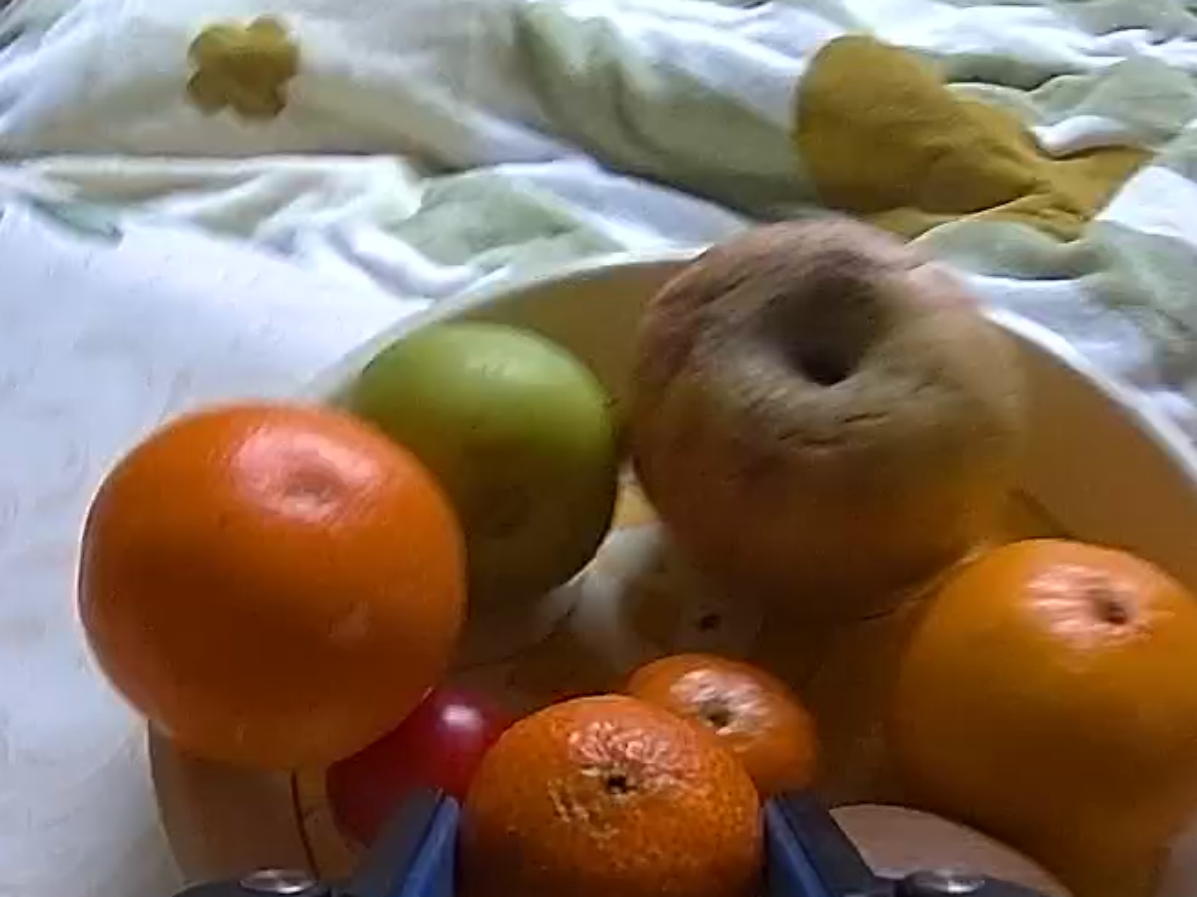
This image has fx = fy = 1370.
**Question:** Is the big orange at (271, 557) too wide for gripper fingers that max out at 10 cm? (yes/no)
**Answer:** No

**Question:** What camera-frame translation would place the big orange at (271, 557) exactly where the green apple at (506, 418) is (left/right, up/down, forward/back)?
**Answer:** Right 2.9 cm / up 2.2 cm / forward 4.8 cm

